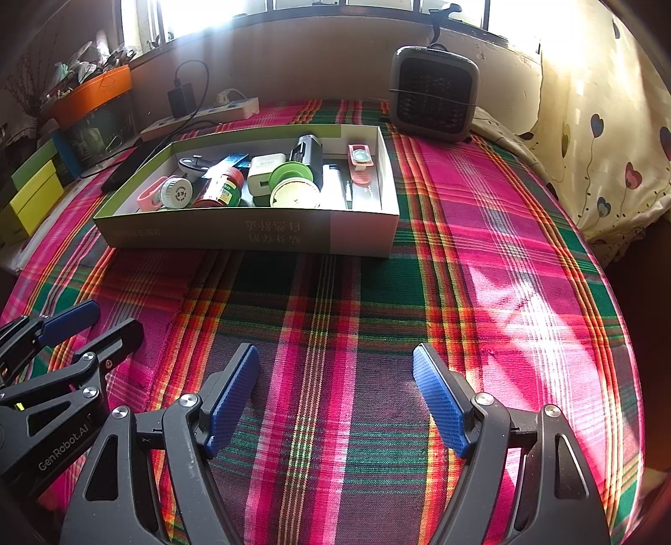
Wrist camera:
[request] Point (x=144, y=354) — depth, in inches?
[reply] About 4.7 inches
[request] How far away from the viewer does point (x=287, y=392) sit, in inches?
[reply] About 4.4 inches
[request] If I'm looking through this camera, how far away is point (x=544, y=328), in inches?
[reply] About 5.0 inches
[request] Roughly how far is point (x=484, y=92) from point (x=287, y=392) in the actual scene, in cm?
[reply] About 59.5 centimeters
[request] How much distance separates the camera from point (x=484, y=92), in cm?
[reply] About 35.0 centimeters
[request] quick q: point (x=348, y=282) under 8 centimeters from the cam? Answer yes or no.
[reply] No
